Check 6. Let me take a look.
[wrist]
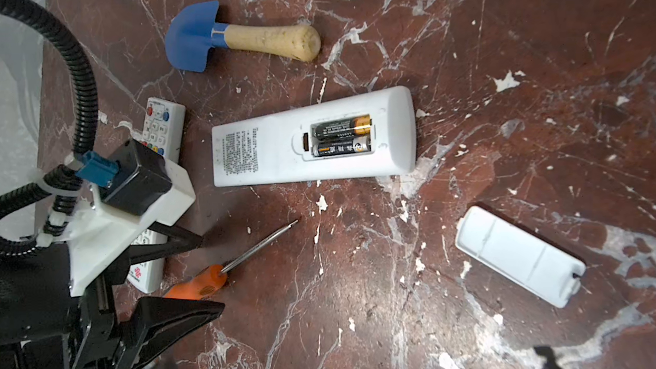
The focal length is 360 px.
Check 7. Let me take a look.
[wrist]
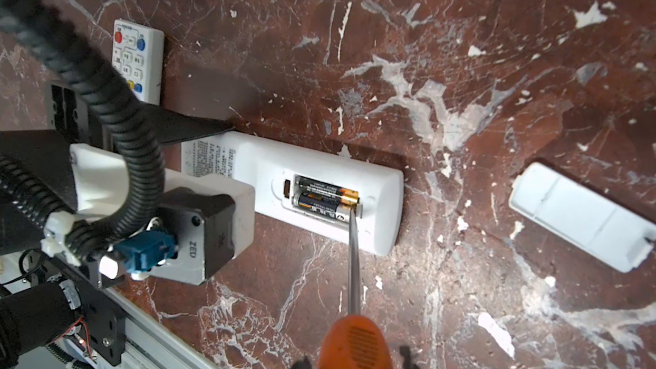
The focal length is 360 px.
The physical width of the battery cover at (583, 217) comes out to 2.6cm.
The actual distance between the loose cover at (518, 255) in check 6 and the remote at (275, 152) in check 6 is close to 17.0cm.
